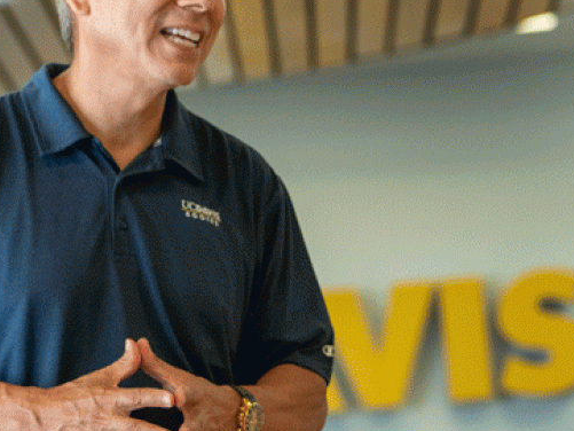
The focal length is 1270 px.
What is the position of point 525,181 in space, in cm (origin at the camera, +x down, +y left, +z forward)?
(-25, -176, 955)

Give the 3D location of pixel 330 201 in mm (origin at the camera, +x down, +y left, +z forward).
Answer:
(-108, -320, 9481)

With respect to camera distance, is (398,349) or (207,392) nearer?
(207,392)

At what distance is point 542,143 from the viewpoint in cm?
961

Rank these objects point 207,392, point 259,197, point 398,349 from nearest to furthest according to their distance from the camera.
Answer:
point 207,392 → point 259,197 → point 398,349

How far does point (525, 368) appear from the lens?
30.4 ft

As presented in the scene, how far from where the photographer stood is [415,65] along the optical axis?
31.6 feet

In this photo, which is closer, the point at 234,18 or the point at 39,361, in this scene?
the point at 39,361

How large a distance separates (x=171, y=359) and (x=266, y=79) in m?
7.52

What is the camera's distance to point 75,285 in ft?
6.98

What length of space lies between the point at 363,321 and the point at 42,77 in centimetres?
704

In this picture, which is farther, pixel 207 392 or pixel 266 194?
pixel 266 194

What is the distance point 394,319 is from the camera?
9.27 m

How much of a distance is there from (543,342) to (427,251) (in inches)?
40.9

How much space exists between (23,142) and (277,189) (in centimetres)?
52

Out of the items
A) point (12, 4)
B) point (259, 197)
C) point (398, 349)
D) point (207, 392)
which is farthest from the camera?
point (398, 349)

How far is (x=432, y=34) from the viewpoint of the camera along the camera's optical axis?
7250mm

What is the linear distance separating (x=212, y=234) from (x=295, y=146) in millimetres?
7274

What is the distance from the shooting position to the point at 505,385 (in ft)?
30.2

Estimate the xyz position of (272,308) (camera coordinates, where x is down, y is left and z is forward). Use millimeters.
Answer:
(174, 29, 2383)

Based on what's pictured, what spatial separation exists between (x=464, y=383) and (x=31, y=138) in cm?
729

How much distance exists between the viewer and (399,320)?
9271 millimetres

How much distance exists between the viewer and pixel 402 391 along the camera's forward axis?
30.2 feet
